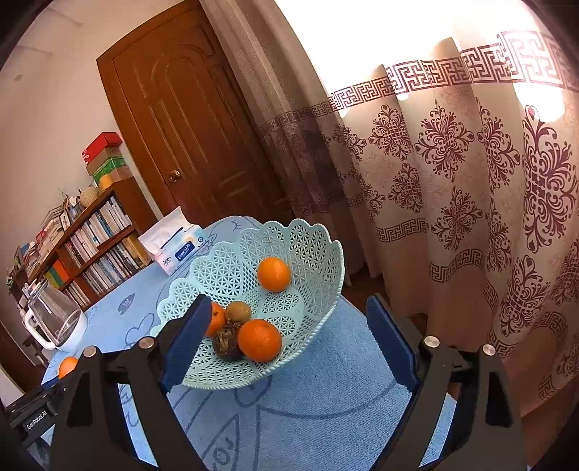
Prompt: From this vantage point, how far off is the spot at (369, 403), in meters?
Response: 0.113 m

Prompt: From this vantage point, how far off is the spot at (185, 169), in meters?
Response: 1.206 m

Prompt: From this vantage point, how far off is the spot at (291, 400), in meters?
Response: 0.140 m

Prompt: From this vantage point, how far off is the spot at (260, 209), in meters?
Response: 1.377 m

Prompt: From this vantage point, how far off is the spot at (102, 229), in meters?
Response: 1.056 m

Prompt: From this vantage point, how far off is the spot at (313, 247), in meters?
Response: 0.245 m

